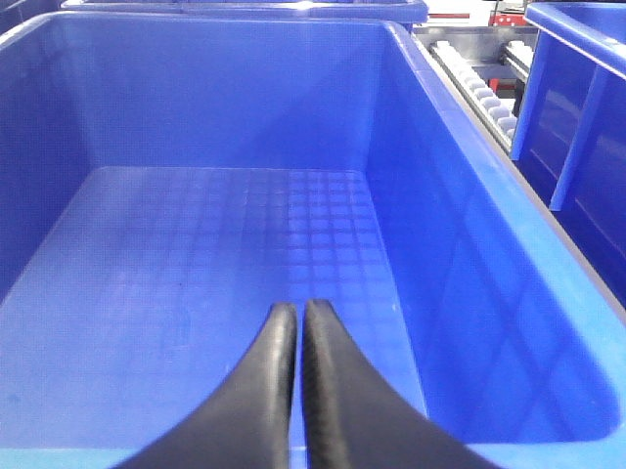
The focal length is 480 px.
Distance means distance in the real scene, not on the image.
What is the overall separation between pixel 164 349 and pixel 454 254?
20.3 cm

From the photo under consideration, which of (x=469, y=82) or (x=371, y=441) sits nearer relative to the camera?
(x=371, y=441)

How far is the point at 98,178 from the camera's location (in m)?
0.506

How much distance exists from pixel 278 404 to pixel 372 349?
273 millimetres

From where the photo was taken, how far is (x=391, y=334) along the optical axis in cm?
34.4

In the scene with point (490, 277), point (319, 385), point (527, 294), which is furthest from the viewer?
point (490, 277)

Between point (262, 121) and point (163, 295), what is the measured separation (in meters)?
0.213

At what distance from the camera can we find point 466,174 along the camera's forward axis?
0.806ft

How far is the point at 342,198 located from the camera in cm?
48.5

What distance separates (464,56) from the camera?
38.57 inches

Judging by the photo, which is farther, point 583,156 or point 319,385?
point 583,156

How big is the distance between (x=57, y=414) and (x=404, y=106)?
1.029 ft

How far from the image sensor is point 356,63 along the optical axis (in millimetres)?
465

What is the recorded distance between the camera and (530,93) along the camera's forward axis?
1.651ft

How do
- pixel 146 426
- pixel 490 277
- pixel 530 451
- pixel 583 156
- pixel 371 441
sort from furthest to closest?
pixel 583 156
pixel 146 426
pixel 490 277
pixel 530 451
pixel 371 441

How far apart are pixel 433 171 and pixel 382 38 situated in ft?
0.687

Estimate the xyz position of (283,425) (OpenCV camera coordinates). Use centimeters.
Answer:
(-0.3, 3.0, 6.9)

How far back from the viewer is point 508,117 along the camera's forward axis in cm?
66.0

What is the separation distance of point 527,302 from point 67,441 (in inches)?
10.14

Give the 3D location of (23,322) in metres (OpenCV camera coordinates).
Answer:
(-0.199, 0.079, 0.350)

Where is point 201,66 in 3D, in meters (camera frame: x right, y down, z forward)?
(-0.097, -0.141, 0.468)

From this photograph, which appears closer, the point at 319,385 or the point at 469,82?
the point at 319,385

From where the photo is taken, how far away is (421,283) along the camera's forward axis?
1.045ft
